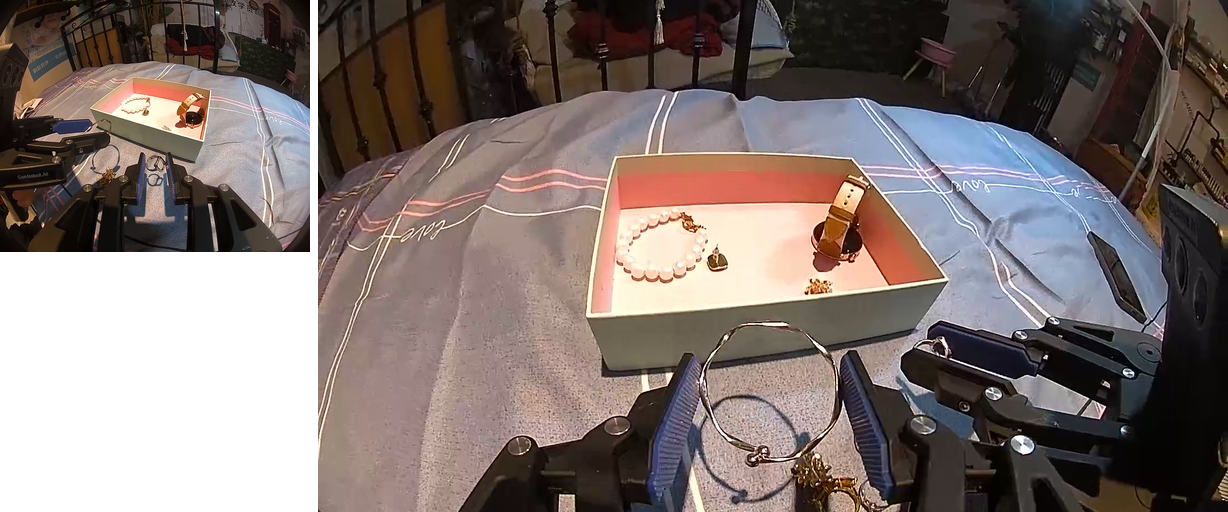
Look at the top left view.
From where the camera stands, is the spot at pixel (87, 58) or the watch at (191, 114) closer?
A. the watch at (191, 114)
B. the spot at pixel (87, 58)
A. the watch at (191, 114)
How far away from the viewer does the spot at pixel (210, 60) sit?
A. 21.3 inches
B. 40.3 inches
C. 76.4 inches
B. 40.3 inches
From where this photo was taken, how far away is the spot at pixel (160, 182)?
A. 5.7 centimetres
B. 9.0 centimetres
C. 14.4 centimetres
C. 14.4 centimetres
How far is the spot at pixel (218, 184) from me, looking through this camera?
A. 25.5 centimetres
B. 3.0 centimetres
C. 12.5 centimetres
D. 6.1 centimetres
C. 12.5 centimetres
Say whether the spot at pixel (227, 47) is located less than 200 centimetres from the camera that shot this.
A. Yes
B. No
A. Yes
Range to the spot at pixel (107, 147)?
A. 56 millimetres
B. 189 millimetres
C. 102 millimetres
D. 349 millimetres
B. 189 millimetres
